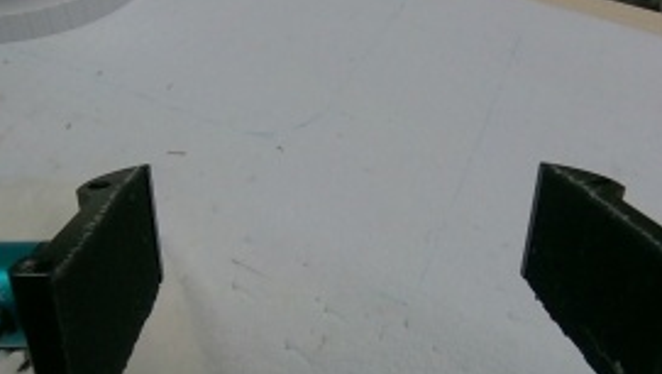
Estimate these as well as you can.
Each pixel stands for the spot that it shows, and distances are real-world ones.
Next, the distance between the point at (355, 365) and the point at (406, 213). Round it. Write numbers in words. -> Seven centimetres
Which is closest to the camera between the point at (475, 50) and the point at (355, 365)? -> The point at (355, 365)
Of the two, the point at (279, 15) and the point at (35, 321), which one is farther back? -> The point at (279, 15)
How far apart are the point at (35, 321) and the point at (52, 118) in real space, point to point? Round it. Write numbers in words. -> Twenty centimetres
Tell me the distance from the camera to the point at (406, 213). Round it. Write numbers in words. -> Twenty-one centimetres
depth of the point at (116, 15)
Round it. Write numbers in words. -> Thirty centimetres
